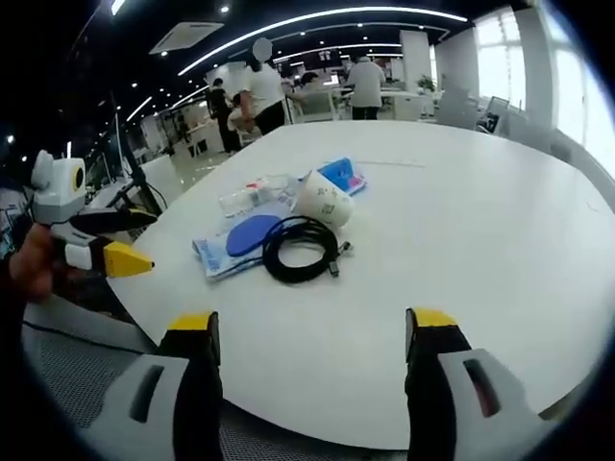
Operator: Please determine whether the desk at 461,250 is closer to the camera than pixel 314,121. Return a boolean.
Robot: true
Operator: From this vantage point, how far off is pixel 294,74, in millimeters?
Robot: 2678 mm.
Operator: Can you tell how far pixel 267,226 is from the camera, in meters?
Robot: Approximately 0.347 m.
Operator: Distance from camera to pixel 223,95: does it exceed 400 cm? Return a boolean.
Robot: false
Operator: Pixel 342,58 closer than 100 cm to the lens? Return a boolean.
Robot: false
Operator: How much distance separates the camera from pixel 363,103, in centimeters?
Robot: Somewhere near 224.7 cm.
